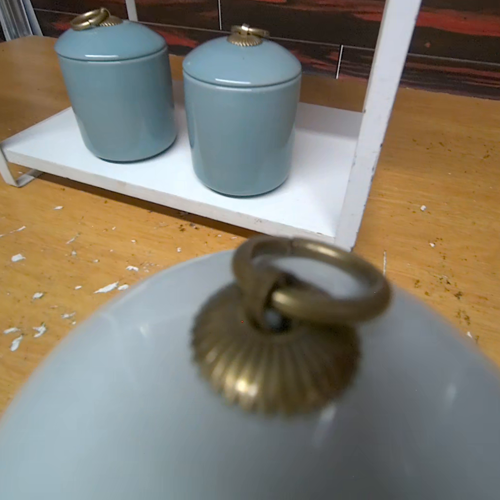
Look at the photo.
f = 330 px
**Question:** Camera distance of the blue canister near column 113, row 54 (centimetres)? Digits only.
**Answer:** 21.9

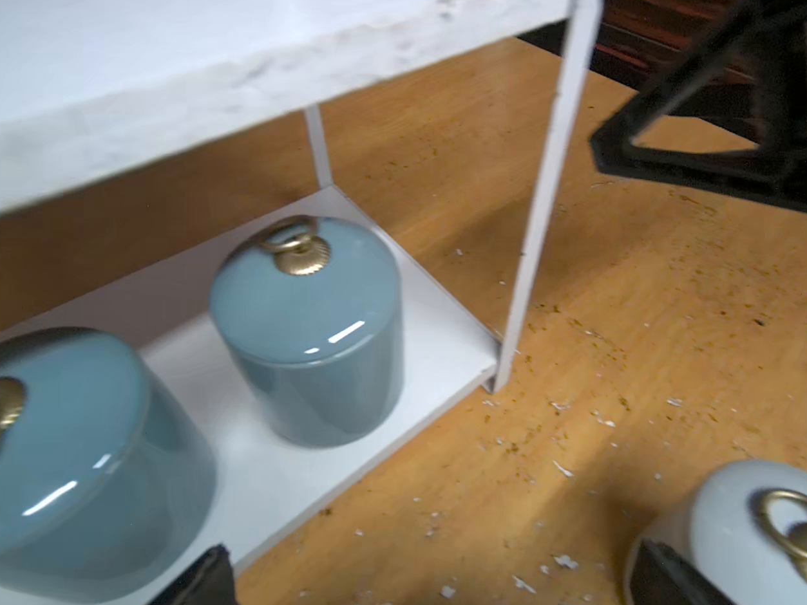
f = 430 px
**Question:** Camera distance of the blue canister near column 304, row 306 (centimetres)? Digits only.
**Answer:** 15.5

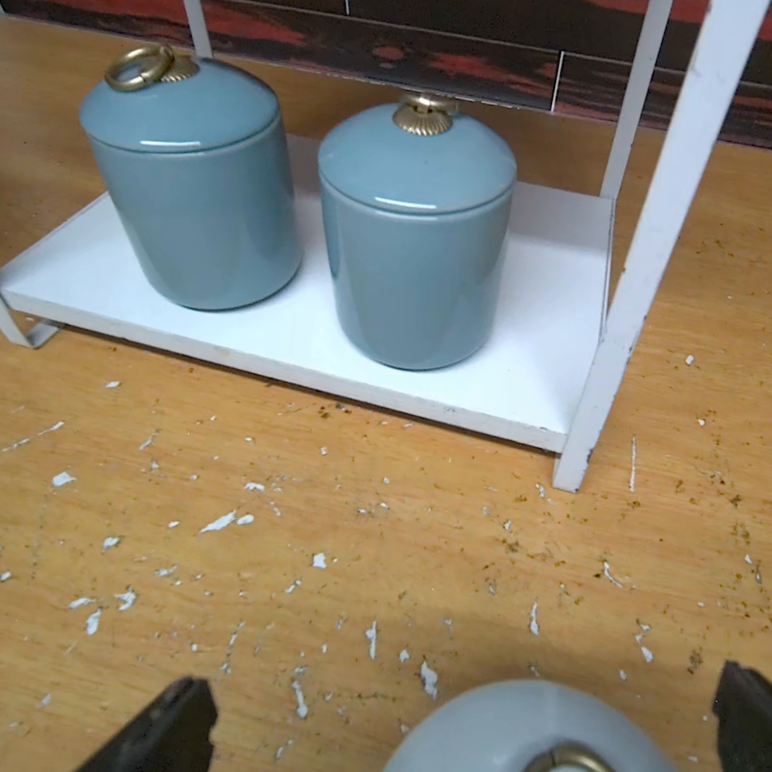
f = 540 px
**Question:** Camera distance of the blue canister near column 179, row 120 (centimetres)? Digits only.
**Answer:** 20.4

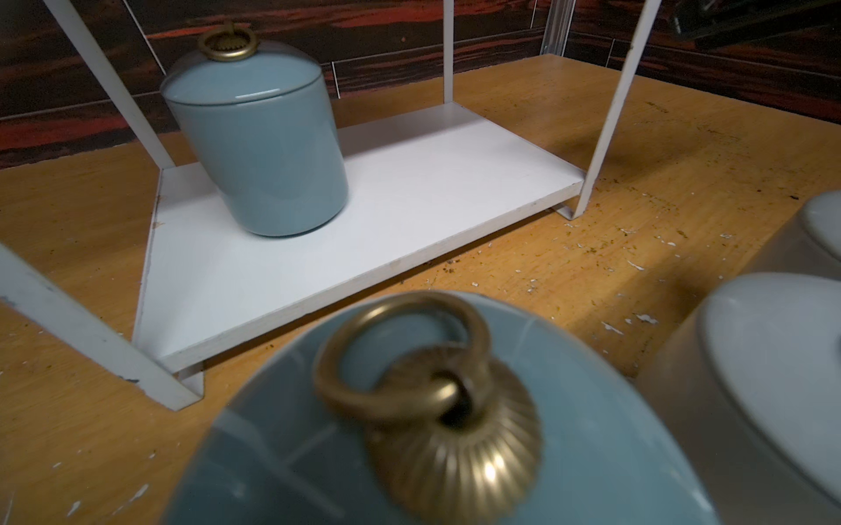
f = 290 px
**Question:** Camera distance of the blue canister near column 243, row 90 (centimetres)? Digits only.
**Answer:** 12.8

